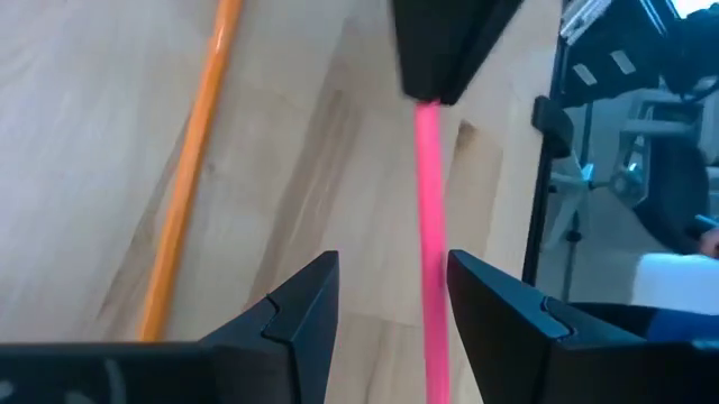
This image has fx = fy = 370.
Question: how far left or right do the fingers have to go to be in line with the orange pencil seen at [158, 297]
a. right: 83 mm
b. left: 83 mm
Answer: b

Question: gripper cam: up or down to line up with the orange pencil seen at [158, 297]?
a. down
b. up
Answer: a

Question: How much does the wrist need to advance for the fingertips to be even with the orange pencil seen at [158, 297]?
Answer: 13 mm

